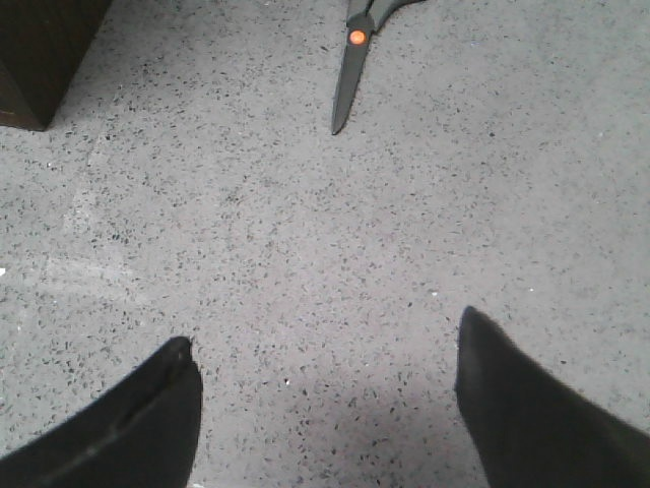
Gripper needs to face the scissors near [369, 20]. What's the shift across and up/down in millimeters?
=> 28 mm right and 86 mm up.
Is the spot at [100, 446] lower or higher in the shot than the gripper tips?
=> Lower.
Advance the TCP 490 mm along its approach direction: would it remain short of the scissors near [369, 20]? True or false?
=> False.
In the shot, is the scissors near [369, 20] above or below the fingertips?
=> Above.
